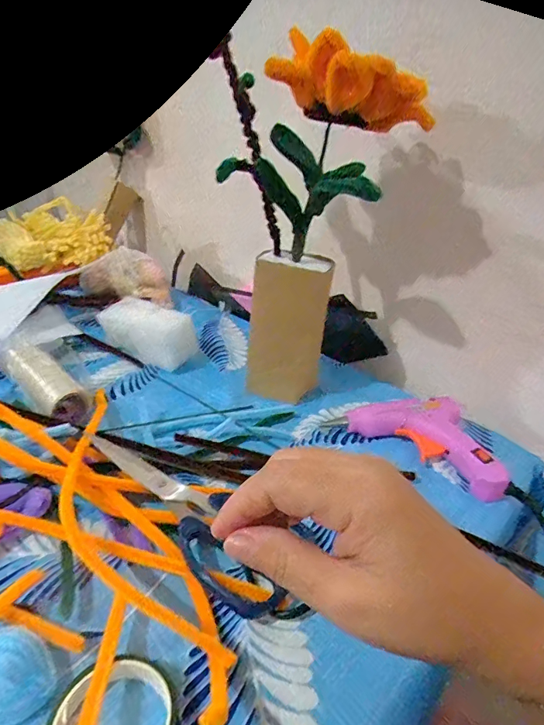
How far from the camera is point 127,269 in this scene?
0.584 meters

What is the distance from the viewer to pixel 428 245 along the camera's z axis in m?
0.426

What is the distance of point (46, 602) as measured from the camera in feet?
0.776

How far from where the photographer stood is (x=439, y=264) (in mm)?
425

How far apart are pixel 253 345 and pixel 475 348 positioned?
0.217m

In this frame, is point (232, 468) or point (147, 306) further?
point (147, 306)

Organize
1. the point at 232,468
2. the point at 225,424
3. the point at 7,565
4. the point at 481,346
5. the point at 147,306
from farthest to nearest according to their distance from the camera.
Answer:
the point at 147,306
the point at 481,346
the point at 225,424
the point at 232,468
the point at 7,565

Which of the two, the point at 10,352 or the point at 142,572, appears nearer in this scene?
the point at 142,572

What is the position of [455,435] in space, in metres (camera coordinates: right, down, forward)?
(0.148, 0.059, 0.355)

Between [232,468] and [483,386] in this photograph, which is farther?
[483,386]

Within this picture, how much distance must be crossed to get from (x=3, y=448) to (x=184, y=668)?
173 millimetres

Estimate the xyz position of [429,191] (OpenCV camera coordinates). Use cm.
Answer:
(14.7, -16.0, 40.9)

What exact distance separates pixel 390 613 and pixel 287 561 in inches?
1.63

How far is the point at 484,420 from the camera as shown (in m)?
0.439

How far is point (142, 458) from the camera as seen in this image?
31.9cm

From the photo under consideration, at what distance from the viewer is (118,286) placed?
578 millimetres

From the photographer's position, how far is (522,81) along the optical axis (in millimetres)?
304

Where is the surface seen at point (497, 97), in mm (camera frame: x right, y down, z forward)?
(176, -207, 342)

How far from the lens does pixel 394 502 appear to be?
0.164 m

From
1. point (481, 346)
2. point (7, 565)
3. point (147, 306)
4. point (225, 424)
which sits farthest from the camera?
point (147, 306)

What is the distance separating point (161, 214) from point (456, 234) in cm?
50.1

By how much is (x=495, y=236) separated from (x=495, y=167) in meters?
0.061

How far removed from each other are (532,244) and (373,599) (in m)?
0.340
